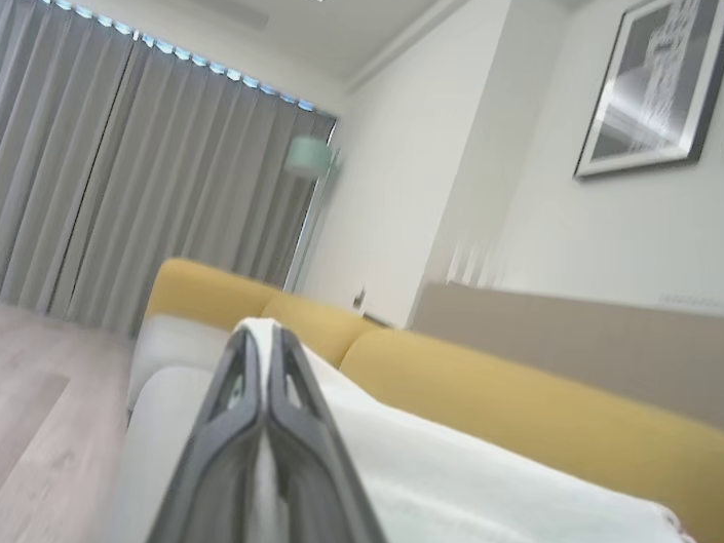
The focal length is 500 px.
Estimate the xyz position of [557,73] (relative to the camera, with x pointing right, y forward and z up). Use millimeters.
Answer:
(757, 2213, 786)

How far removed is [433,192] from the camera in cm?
218.0

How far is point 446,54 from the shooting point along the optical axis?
2.548 meters

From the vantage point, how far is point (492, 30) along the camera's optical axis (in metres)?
2.206

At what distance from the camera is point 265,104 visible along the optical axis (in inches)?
145.28

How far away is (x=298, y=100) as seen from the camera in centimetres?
374.7

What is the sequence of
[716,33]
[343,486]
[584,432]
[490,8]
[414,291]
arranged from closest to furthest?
[343,486], [584,432], [716,33], [414,291], [490,8]

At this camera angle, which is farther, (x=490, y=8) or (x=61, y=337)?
(x=61, y=337)

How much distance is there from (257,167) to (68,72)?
1.432 m

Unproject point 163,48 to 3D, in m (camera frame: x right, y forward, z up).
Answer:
(-1.366, 3.365, 1.560)

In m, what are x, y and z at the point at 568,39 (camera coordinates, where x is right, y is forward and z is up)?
(0.805, 2.229, 0.924)

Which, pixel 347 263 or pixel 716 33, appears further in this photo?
pixel 347 263

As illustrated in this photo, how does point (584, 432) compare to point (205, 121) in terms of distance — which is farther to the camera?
point (205, 121)

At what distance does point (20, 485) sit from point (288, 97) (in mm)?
3257

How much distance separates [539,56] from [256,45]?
2.134 meters

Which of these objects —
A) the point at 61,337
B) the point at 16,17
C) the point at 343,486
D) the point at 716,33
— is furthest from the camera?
the point at 16,17

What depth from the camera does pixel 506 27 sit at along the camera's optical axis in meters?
2.147

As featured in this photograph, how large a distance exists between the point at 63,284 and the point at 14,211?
576 millimetres

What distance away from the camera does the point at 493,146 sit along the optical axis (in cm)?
214.3

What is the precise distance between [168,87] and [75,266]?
141.1 centimetres

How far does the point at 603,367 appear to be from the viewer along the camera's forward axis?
1.232m

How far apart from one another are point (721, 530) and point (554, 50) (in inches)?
78.19

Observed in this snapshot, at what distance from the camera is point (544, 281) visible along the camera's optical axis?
1.855 meters
